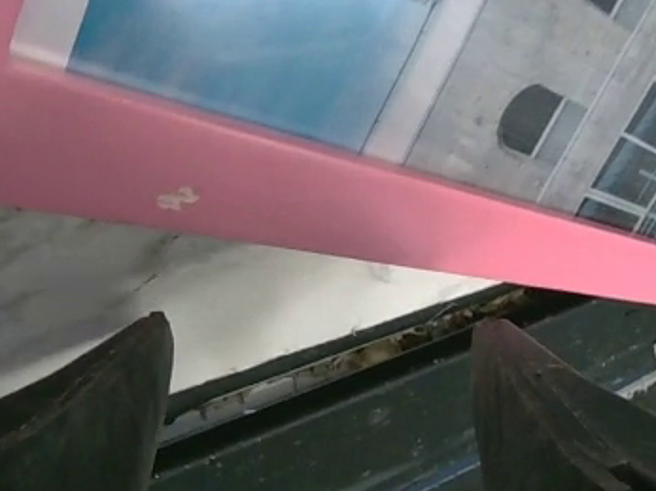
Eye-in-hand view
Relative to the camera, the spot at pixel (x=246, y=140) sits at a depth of 12.8 centimeters.
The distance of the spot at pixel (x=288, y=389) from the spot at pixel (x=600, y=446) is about 13.0 centimeters.
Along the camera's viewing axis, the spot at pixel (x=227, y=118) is 12.7 centimeters out.
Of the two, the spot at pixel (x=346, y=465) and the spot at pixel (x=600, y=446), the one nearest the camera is the spot at pixel (x=600, y=446).
